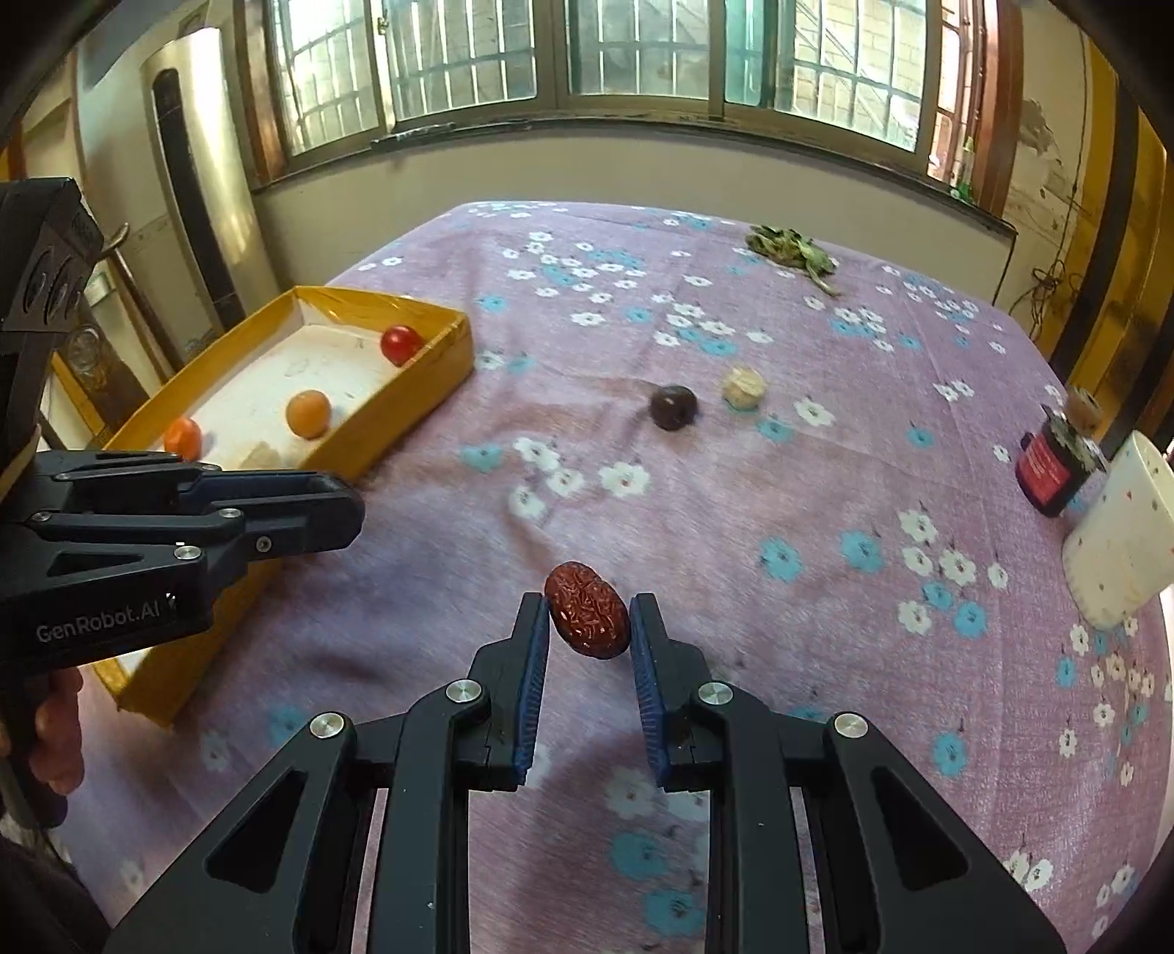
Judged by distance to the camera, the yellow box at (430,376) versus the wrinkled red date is farther.
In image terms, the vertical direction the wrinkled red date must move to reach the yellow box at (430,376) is up.
